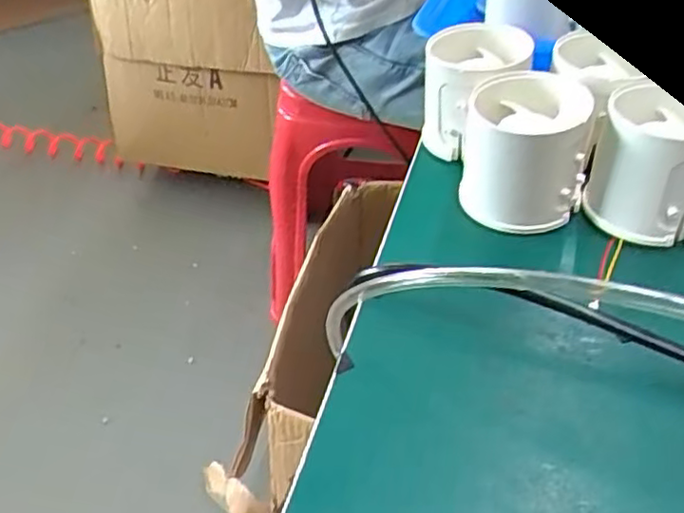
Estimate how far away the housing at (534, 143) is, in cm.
31.4
